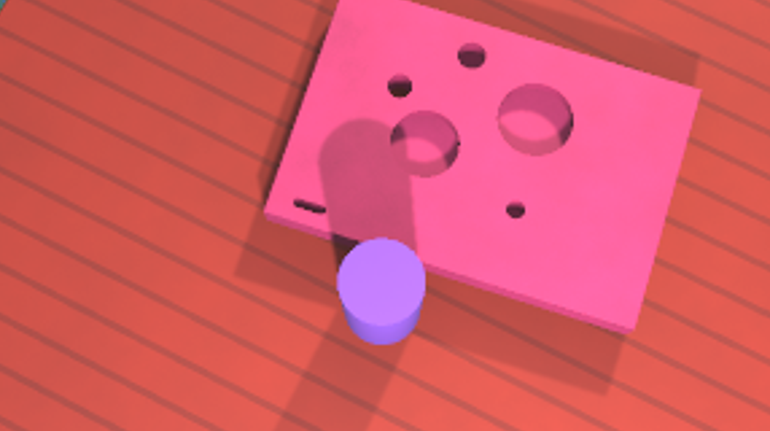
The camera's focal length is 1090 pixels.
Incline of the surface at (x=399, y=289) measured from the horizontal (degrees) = 0 degrees
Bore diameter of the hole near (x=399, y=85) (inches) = 0.6 in
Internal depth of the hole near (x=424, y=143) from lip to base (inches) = 0.4 in
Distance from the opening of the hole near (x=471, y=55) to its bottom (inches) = 0.5 in
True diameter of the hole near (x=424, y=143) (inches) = 1.5 in
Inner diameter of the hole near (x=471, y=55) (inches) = 0.6 in
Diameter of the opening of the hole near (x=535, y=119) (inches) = 1.7 in
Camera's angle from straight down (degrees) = 13 degrees
